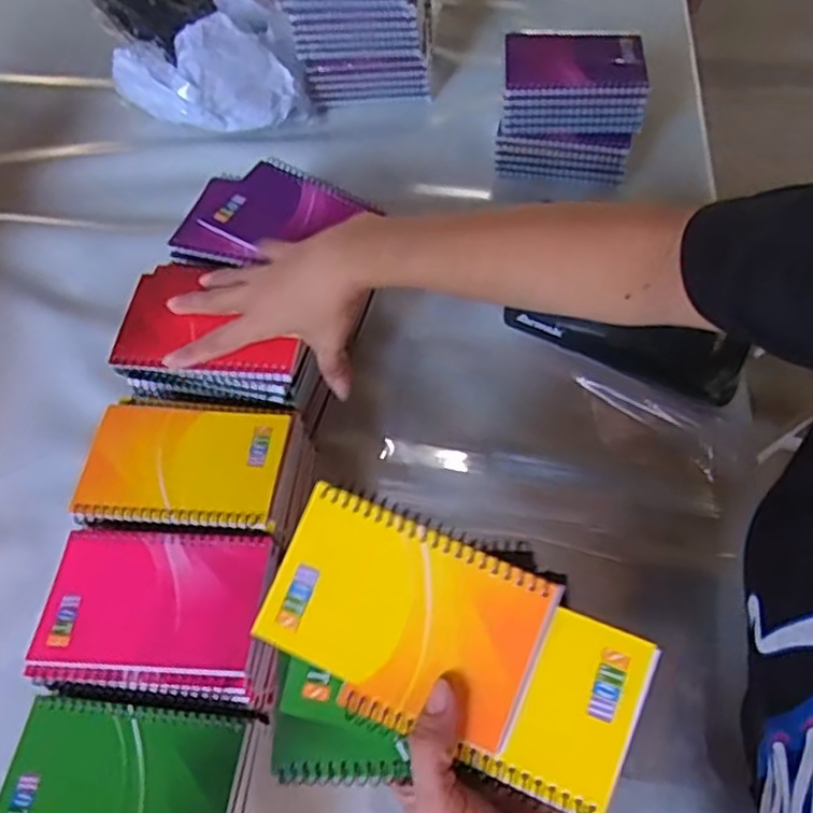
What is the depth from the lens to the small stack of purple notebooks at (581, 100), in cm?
71.3
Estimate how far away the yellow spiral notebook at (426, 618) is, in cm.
34.7
